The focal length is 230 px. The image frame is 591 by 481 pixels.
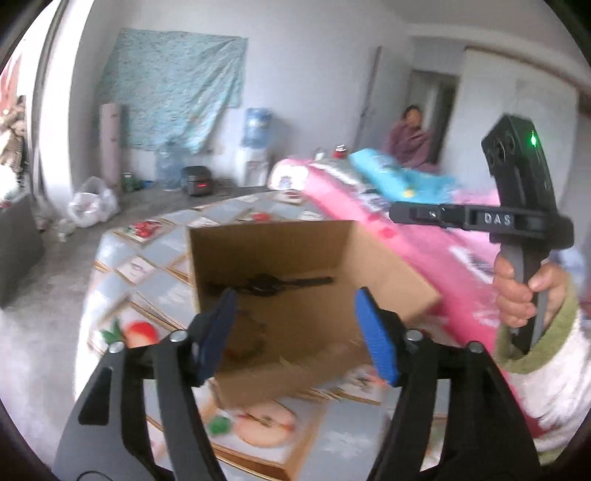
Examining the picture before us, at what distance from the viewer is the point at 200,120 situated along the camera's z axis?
1.715 meters

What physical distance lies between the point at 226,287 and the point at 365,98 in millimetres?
2811

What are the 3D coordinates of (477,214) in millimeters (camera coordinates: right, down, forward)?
(126, -15, 121)

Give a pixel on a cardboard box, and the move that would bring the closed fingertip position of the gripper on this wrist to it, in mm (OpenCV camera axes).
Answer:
(280, 259), offset (-29, 6, 270)

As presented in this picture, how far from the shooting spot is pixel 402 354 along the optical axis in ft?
0.223

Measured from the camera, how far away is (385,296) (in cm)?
36.6

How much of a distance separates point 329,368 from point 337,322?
13.7cm

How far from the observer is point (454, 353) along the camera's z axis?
63mm

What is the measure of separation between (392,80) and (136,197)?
3187 millimetres

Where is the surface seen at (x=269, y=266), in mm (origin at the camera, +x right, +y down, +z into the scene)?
(-48, 54, 396)

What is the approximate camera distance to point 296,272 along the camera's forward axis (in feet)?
1.404

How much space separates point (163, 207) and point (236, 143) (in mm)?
960

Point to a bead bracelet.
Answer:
(247,337)

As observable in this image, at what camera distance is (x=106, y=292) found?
26.9 cm

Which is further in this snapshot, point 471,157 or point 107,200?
point 471,157

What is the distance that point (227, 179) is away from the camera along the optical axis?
216.1 centimetres

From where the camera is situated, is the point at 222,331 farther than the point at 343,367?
No

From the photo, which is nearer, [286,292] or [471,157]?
[286,292]

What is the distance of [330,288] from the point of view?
41.2 cm

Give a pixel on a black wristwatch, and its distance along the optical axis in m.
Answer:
(266, 283), 0.377 m
